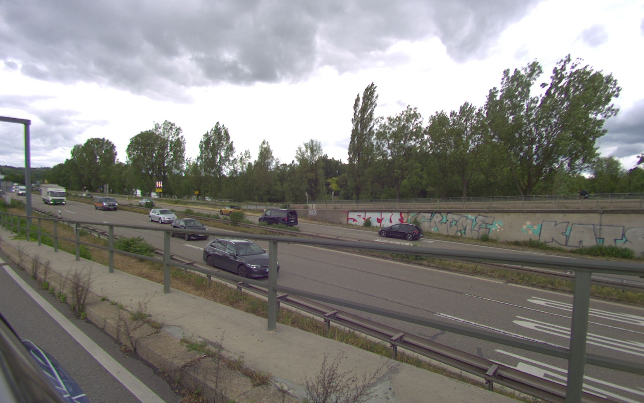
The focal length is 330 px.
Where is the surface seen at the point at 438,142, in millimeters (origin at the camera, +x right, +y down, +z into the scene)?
(14602, -6749, 40138)

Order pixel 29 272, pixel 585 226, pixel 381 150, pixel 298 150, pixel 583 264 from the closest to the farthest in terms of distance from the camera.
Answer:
pixel 29 272 → pixel 583 264 → pixel 585 226 → pixel 381 150 → pixel 298 150

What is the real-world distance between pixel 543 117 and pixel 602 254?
17478mm

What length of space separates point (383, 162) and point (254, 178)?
3590 centimetres

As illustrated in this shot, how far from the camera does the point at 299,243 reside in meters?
25.6

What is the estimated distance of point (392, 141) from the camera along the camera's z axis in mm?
45640

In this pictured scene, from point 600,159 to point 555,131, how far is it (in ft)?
16.7

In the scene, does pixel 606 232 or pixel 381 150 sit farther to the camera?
pixel 381 150

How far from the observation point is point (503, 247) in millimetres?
27926

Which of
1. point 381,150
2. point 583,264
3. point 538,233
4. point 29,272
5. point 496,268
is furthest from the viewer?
point 381,150

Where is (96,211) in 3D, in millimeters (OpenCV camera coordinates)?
(-32451, 1635, 49277)

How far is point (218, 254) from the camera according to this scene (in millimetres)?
15970

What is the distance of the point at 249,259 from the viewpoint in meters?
15.6

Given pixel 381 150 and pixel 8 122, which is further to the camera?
pixel 381 150

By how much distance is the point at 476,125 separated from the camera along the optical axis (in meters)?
35.6

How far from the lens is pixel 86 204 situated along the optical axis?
65859 mm

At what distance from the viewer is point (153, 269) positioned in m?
15.2

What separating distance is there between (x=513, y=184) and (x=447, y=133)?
14.7 metres

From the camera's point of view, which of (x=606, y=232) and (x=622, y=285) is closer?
(x=622, y=285)

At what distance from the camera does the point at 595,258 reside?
2430 centimetres

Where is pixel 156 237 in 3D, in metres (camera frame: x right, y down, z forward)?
(-12.65, 2.82, 26.39)

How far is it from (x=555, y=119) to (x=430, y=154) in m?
13.4

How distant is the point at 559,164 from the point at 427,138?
14.5 m
